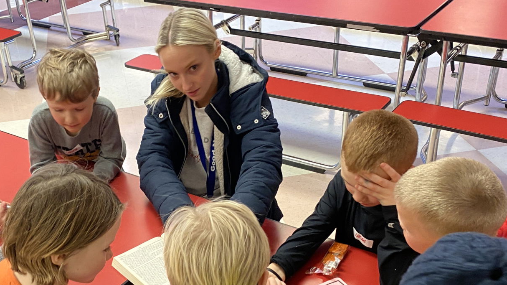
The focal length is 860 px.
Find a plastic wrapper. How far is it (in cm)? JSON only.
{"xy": [331, 259], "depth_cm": 198.4}
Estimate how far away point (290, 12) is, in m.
3.384
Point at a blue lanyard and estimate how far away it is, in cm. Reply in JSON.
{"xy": [203, 156], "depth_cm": 236.7}
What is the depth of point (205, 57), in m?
2.161
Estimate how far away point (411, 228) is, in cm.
173.3
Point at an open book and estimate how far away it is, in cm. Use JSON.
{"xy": [147, 271], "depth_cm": 195.7}
